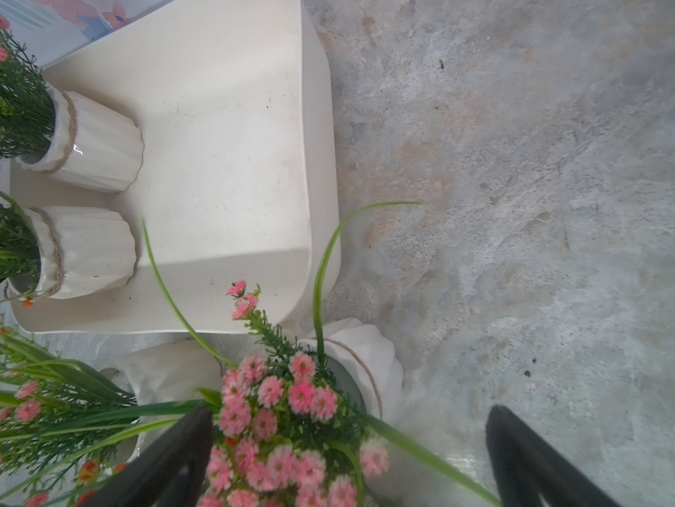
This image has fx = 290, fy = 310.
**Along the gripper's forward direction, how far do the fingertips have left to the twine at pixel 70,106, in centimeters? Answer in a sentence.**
Measured along the approach axis, the fingertips are short of the twine at pixel 70,106 by 25.0 centimeters.

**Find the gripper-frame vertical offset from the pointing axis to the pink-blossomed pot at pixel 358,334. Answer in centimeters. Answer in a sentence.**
For the arm to point straight at the pink-blossomed pot at pixel 358,334, its up/down shift in gripper coordinates is 5.1 centimeters down.

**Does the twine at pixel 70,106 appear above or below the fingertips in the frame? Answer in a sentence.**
The twine at pixel 70,106 appears above the fingertips in the frame.

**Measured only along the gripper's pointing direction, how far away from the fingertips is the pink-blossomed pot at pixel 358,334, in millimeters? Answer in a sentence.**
Measured along the approach axis, the fingertips are short of the pink-blossomed pot at pixel 358,334 by 100 millimeters.

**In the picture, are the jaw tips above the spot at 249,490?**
Yes.

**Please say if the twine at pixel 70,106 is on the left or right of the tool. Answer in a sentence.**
With the gripper as reference, the twine at pixel 70,106 sits to the left.

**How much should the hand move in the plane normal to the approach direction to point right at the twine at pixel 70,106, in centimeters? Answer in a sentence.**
In the gripper's own frame, pointing the fingers straight at the twine at pixel 70,106 calls for a shift of 28.1 centimeters left and 8.6 centimeters up.

